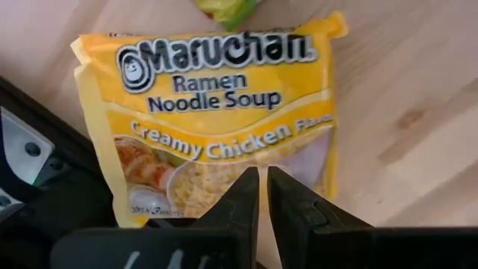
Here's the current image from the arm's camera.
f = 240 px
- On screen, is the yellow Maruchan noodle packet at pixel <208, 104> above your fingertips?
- Yes.
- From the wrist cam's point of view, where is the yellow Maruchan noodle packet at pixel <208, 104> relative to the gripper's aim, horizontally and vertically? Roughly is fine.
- Left by 3 centimeters, up by 3 centimeters.
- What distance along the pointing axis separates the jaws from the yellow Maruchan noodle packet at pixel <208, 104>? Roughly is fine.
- 2 centimeters.
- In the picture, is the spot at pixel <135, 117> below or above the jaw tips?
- Above.
